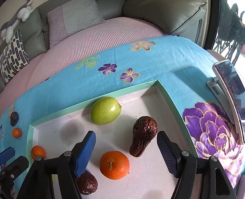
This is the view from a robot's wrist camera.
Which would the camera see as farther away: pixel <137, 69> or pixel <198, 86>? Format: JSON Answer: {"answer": "pixel <137, 69>"}
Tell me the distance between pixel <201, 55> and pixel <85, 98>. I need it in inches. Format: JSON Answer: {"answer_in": 13.0}
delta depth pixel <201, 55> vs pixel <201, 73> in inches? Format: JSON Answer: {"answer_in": 1.3}
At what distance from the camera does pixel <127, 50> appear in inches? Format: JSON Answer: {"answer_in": 11.2}
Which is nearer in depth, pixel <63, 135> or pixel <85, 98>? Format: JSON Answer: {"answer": "pixel <63, 135>"}
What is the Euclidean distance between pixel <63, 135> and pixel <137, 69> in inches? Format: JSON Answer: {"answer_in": 8.2}
